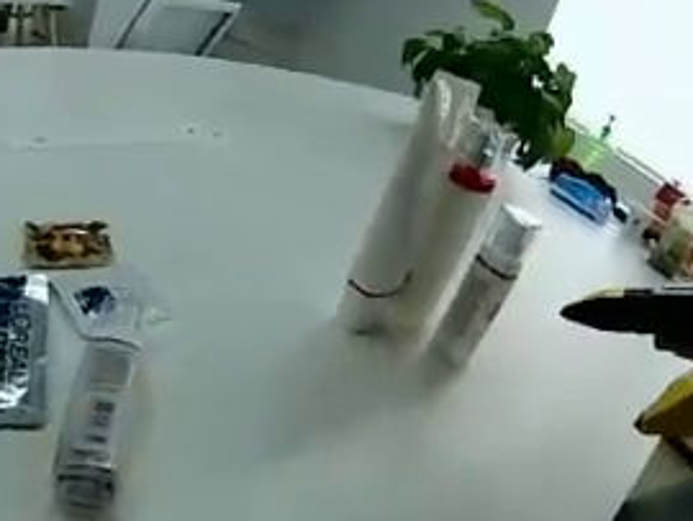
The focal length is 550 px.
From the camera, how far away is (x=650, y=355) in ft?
1.99

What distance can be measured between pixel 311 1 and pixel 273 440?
11.159 ft

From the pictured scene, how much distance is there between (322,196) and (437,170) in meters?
0.28

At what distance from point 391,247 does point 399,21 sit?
286.7cm

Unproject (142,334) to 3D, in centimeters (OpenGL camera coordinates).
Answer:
(-11.9, -4.2, -30.0)

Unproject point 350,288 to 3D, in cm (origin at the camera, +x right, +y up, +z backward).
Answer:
(0.3, -1.9, -37.6)

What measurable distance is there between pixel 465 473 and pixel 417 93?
3.404 ft

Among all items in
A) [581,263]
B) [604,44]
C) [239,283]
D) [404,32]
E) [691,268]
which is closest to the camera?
[239,283]

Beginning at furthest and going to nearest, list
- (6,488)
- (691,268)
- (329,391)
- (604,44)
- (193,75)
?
(604,44)
(691,268)
(193,75)
(329,391)
(6,488)

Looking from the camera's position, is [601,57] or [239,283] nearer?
[239,283]

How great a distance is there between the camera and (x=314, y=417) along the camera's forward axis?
293mm

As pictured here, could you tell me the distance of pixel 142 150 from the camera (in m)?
0.56

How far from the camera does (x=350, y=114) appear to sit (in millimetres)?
1108

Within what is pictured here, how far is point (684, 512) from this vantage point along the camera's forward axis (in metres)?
0.29

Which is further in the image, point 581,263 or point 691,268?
point 691,268

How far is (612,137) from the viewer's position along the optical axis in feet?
5.56

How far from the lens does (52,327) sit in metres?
0.28

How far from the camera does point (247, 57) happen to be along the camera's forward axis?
3588mm

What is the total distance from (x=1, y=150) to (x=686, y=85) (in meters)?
2.57

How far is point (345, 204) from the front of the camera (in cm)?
60.8

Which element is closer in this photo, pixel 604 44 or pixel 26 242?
pixel 26 242

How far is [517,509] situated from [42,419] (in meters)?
0.27

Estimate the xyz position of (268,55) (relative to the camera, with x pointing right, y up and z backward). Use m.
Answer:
(-0.481, 1.407, -3.473)
